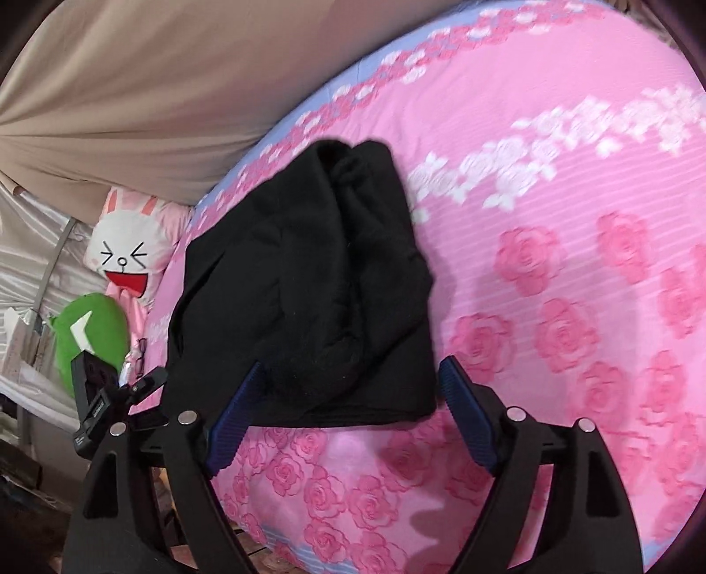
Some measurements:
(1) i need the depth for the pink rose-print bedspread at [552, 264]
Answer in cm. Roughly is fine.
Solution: Roughly 11 centimetres
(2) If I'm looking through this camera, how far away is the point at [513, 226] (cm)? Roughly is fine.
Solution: Roughly 13 centimetres
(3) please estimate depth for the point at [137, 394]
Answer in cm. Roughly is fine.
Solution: Roughly 19 centimetres
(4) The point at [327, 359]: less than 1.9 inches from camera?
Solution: No
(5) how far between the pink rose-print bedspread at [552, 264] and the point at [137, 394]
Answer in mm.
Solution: Roughly 335 millimetres
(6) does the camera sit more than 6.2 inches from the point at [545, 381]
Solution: No
